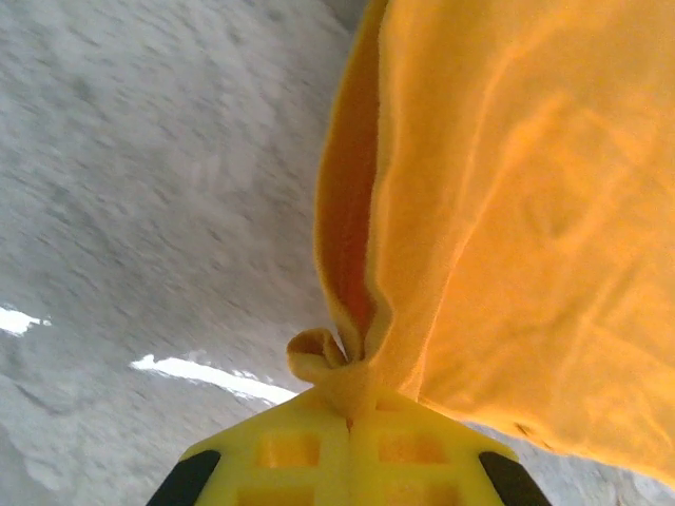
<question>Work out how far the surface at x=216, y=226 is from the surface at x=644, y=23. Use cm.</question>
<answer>approx 14.8 centimetres</answer>
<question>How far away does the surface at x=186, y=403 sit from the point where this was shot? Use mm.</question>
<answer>110 millimetres, roughly.</answer>
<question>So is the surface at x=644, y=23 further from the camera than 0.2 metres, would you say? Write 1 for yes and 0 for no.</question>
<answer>0</answer>
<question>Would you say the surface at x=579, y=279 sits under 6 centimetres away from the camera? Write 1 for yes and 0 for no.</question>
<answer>0</answer>
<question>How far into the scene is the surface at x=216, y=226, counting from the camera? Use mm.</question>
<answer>Its depth is about 100 millimetres.</answer>
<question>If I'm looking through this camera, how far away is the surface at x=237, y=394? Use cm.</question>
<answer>I'd say 11.5 centimetres.</answer>
